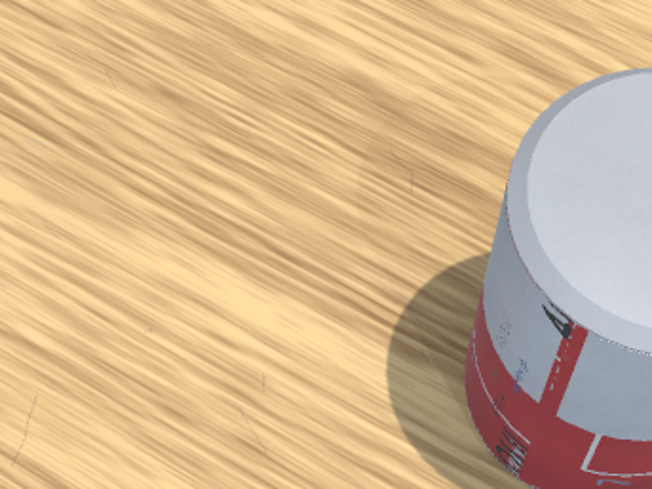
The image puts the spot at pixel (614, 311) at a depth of 0.35 m.
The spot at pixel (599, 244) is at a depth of 0.36 m.
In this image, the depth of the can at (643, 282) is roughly 0.36 m.
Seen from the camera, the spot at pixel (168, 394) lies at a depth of 0.46 m.
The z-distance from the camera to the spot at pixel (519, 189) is 0.37 m.
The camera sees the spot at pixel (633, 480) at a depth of 0.42 m.
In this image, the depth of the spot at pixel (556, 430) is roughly 0.41 m.
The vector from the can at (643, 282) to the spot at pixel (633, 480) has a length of 0.09 m.
